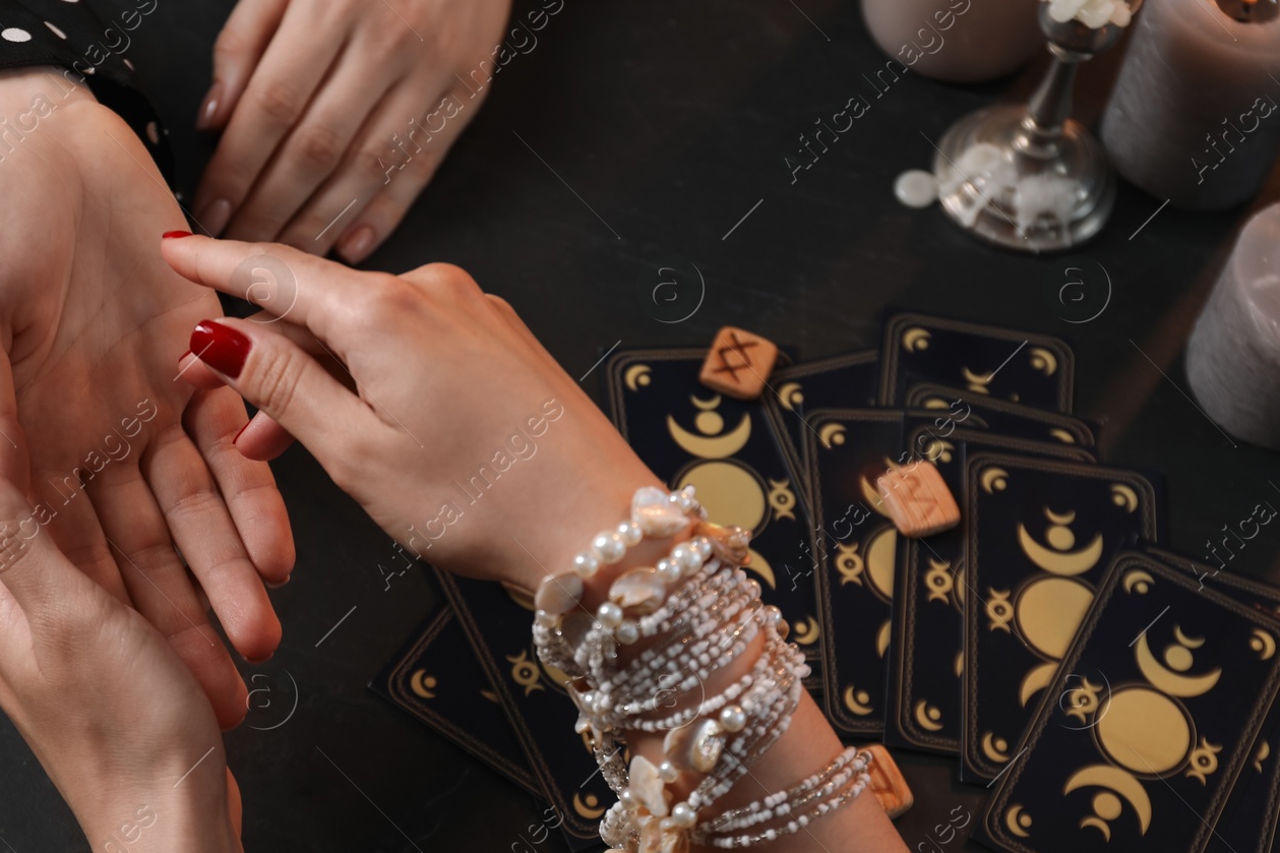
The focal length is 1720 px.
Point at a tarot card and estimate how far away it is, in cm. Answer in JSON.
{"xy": [726, 470], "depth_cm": 53.7}
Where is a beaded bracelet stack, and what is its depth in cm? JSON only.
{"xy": [674, 666], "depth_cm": 42.3}
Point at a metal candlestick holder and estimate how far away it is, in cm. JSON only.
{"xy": [1035, 153], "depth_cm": 57.4}
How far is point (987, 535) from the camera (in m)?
0.528
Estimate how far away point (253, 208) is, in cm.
56.9
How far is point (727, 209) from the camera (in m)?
0.585
